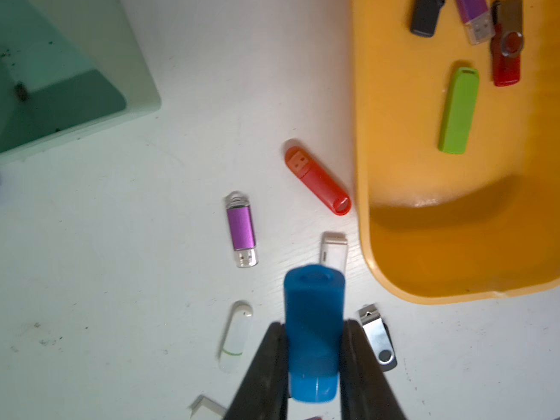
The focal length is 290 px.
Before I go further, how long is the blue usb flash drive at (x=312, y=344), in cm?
4.1
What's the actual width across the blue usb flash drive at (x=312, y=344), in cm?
1.6
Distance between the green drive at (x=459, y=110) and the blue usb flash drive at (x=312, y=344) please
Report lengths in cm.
18.5
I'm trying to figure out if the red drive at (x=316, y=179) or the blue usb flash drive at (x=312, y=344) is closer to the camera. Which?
blue usb flash drive
